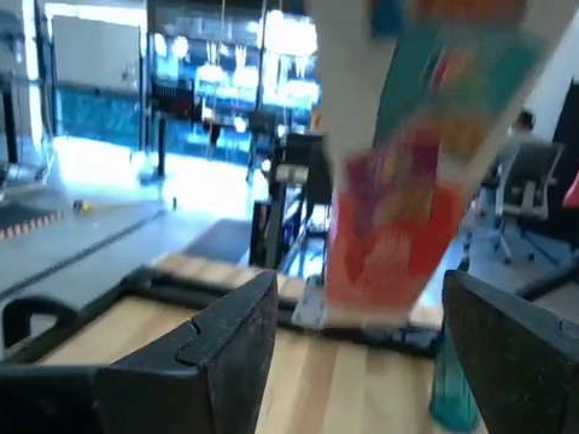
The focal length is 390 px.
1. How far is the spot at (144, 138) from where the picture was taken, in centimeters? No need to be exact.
494
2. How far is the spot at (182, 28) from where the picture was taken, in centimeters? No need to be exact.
446
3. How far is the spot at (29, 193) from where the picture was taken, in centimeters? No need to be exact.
370
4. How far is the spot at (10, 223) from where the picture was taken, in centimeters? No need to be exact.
304
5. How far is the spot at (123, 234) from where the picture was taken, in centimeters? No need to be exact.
310
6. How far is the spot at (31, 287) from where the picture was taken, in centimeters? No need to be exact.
225
